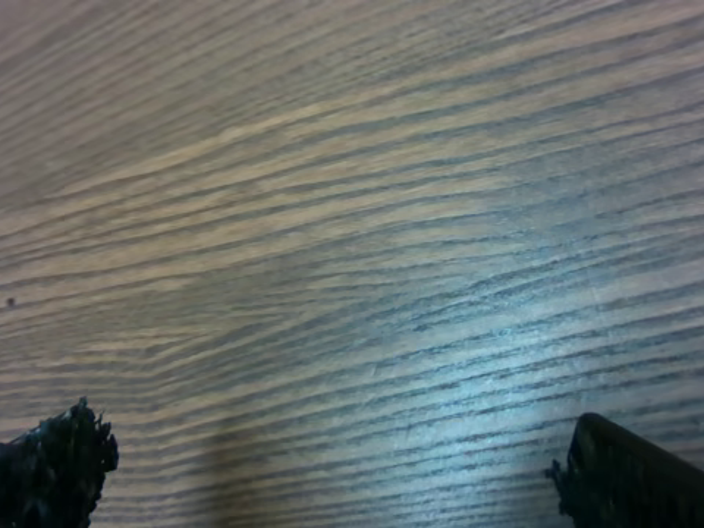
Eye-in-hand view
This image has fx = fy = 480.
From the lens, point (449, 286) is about 4.8 inches away.
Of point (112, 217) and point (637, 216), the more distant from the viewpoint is point (112, 217).
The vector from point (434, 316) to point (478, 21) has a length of 3.7 inches.
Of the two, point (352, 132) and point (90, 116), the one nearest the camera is point (352, 132).
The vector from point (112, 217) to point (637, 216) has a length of 6.5 inches.
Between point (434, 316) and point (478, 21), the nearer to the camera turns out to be point (434, 316).
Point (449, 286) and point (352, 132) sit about 2.3 inches from each other.
